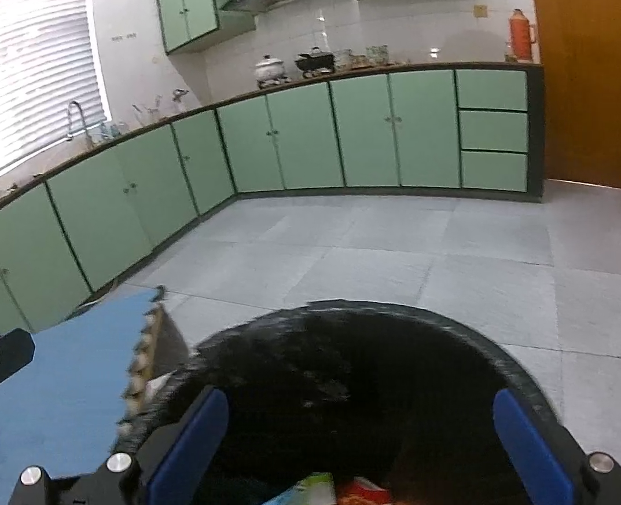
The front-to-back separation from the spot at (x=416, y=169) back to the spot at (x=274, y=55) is 0.58 metres.
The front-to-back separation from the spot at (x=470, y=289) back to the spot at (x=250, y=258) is 0.58 metres.
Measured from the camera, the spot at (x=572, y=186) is 1.78 metres away.
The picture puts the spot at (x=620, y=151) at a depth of 1.59 metres.
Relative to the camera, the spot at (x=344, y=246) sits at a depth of 1.61 metres.
